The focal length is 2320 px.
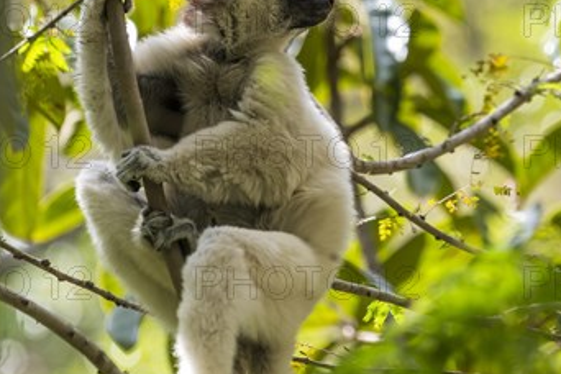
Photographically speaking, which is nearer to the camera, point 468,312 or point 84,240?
point 468,312

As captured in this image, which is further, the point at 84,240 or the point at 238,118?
the point at 84,240

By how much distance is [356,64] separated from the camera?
1910cm

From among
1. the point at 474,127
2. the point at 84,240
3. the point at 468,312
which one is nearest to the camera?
the point at 468,312

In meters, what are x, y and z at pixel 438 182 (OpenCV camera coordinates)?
(1.12, -0.03, 16.39)

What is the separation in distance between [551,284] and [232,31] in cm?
677

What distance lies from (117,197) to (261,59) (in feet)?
4.56

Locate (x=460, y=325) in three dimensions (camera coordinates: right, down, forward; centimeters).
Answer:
(48, 37, 626)

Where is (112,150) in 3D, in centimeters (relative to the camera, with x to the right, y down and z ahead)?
(-90, -20, 1242)

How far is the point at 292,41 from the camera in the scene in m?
15.4

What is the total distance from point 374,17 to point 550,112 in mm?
5715

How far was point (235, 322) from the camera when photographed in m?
11.0

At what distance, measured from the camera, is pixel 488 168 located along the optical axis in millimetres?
17459

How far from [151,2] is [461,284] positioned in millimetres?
10373

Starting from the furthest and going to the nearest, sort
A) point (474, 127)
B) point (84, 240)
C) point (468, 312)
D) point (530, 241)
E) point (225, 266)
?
point (84, 240)
point (474, 127)
point (225, 266)
point (530, 241)
point (468, 312)

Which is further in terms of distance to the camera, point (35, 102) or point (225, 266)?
point (35, 102)

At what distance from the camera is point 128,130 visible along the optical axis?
41.0ft

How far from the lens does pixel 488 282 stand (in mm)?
6367

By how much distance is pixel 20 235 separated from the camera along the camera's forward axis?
53.5ft

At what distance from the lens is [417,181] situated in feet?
53.0

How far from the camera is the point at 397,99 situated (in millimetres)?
16765

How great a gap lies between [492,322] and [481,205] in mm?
8950

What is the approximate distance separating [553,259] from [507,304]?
2.87 metres
